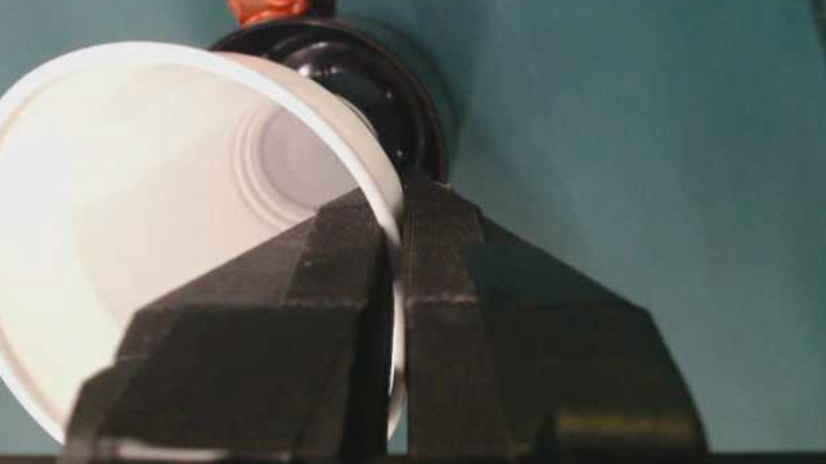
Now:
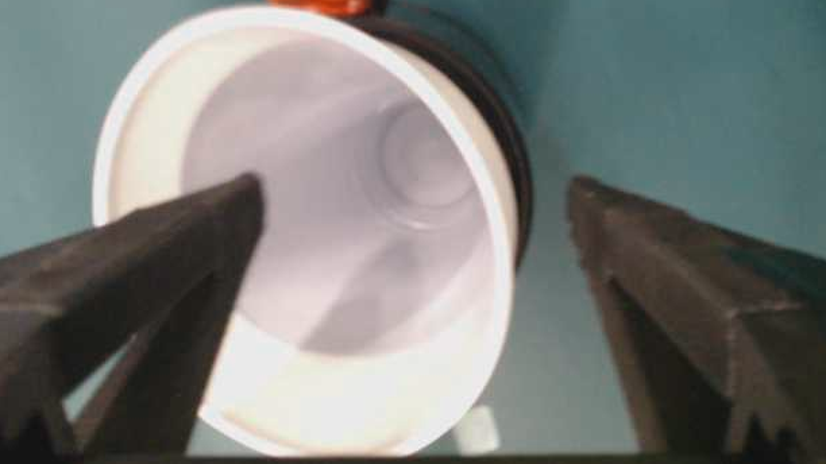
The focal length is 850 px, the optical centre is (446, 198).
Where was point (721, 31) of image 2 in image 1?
[615, 34]
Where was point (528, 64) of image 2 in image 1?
[457, 64]
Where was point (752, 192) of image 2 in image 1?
[650, 169]
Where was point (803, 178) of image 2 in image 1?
[693, 157]
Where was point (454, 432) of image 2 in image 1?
hidden
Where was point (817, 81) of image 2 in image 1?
[698, 74]
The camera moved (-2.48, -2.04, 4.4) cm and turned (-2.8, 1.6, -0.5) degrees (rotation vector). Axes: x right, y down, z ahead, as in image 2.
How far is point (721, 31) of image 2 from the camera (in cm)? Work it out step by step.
In image 1: (615, 34)
Lens distortion: small
Corrected for the turn = (615, 34) rotated by (2.8, -1.6, 0.5) degrees = (594, -7)
Parallax in x = 594 − 721 = -127 px
Pixels from centre = 594 − 446 = 148 px
Depth = (focal length × move right − pixels from centre × move ahead) ÷ parallax = (850 × (-2.48) − 148 × 4.4) ÷ (-127) = (-2108 − 651.2) ÷ (-127) = -2759.2 ÷ (-127) = 21.7 cm
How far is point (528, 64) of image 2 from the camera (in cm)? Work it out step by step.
In image 1: (457, 64)
Lens distortion: small
Corrected for the turn = (457, 64) rotated by (2.8, -1.6, 0.5) degrees = (435, 21)
Parallax in x = 435 − 528 = -93 px
Pixels from centre = 435 − 446 = -11 px
Depth = (focal length × move right − pixels from centre × move ahead) ÷ parallax = (850 × (-2.48) − (-11) × 4.4) ÷ (-93) = (-2108 − (-48.4)) ÷ (-93) = -2059.6 ÷ (-93) = 22.1 cm
